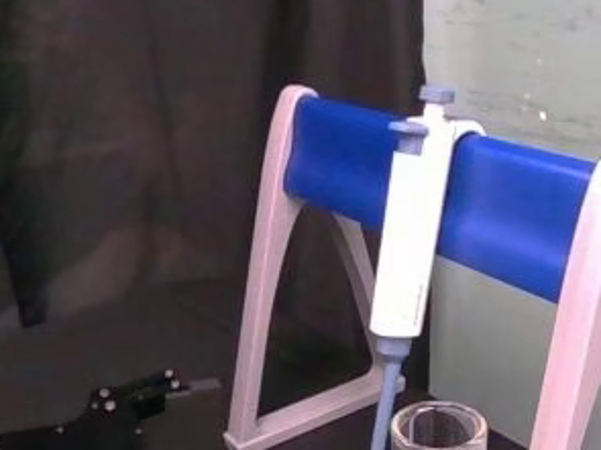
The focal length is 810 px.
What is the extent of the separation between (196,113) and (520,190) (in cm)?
54.8

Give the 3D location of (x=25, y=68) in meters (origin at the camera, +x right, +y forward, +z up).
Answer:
(-0.258, 0.794, 0.147)

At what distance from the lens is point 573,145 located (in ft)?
2.752

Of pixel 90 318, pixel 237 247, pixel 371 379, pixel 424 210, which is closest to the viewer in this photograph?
pixel 424 210

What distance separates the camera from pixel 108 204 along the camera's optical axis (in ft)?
2.885

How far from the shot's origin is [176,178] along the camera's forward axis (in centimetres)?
90.4

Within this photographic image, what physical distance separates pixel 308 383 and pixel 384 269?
0.307m

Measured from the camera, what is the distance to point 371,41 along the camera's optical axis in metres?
0.907

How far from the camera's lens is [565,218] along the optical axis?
0.373 metres

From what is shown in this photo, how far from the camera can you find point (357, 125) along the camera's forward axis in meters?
0.505

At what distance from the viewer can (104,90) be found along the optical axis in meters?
0.838

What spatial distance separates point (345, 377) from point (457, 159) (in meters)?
0.339

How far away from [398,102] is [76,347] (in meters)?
0.440

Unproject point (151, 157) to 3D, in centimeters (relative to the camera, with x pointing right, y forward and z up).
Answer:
(-15.7, 88.4, 7.1)

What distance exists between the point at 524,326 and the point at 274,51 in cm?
44.3

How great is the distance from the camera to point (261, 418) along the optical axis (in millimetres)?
647

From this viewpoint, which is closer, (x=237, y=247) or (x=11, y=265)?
(x=11, y=265)

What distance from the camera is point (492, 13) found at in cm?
87.8

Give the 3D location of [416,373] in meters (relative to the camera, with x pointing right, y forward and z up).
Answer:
(0.152, 1.030, -0.195)

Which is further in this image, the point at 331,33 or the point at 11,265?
the point at 331,33

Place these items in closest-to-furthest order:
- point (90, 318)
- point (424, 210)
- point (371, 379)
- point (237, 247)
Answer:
point (424, 210), point (371, 379), point (90, 318), point (237, 247)

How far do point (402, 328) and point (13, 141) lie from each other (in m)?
0.515
